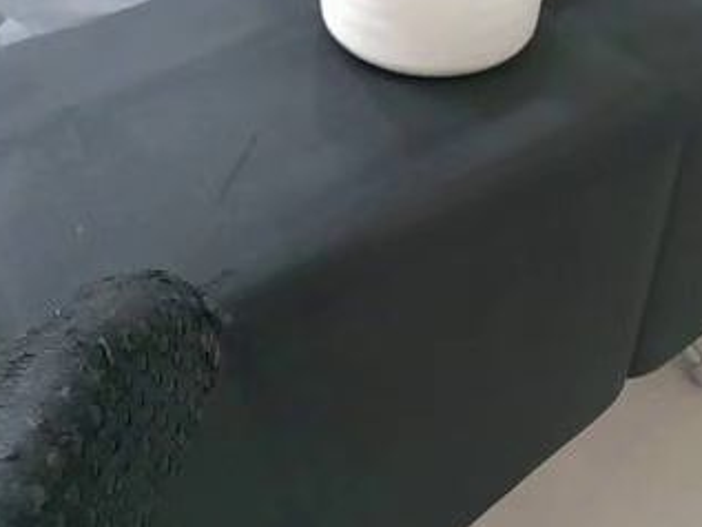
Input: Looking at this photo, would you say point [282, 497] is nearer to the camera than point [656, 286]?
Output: yes
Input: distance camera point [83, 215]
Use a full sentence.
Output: The estimated depth of point [83, 215] from the camera is 7.3 inches.
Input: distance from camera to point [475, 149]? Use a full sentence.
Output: Along the camera's viewing axis, point [475, 149] is 7.7 inches out.
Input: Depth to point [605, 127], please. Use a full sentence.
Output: The image puts point [605, 127] at a depth of 8.3 inches.
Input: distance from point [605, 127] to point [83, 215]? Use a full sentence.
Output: A straight line from point [605, 127] to point [83, 215] would be 4.7 inches long.
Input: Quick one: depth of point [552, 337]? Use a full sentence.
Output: The depth of point [552, 337] is 9.4 inches.
